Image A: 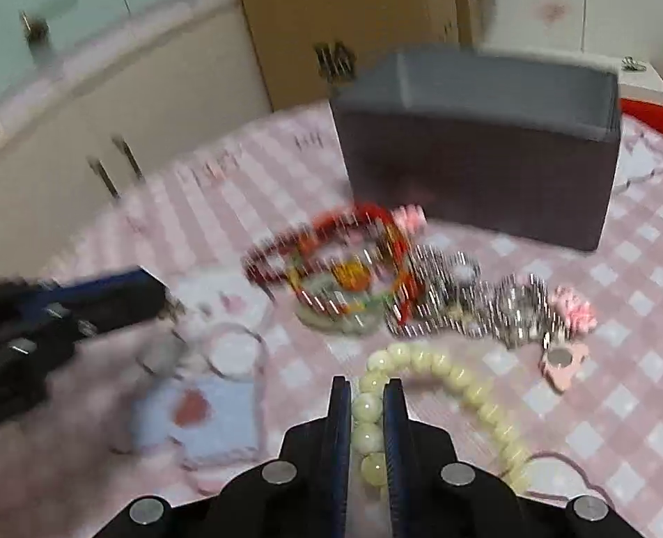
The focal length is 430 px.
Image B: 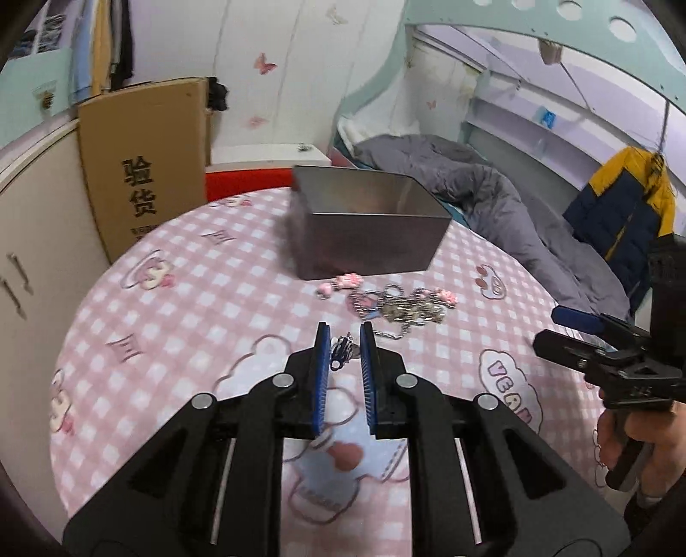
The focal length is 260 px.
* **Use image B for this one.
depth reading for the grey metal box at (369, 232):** 8.5 inches
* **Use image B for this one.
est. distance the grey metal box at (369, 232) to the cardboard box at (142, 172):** 32.9 inches
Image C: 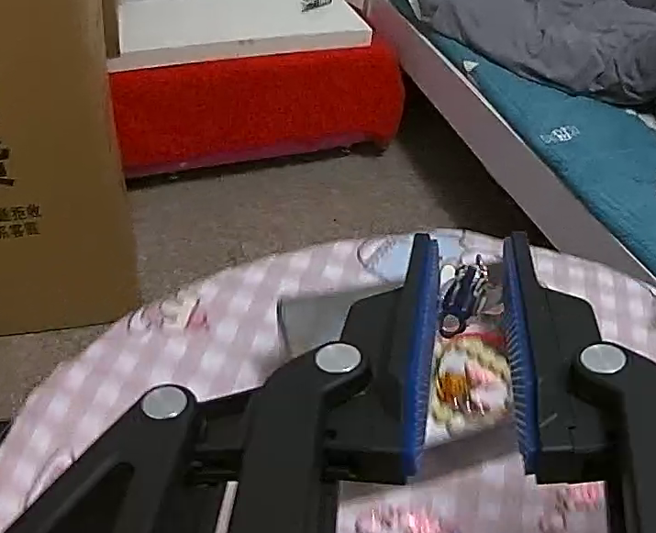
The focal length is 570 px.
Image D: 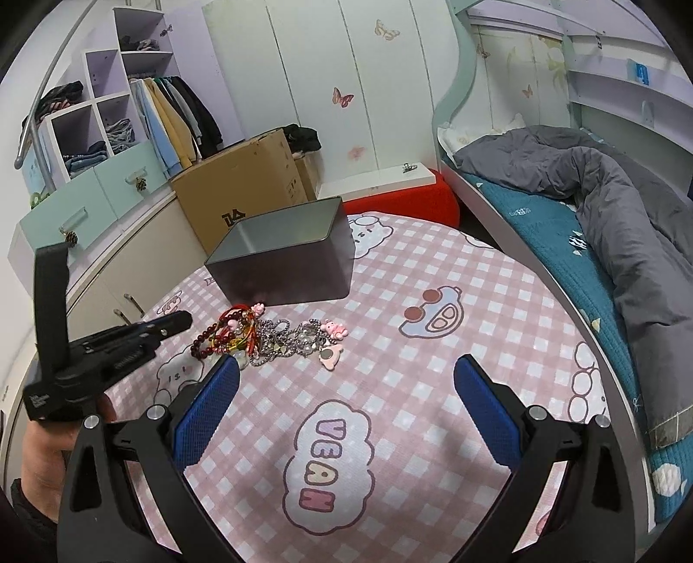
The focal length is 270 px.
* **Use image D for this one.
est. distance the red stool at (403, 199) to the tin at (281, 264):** 46.7 inches
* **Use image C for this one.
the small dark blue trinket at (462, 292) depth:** 5.4 inches
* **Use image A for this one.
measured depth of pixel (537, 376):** 6.1 inches
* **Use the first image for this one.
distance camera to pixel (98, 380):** 8.0 inches
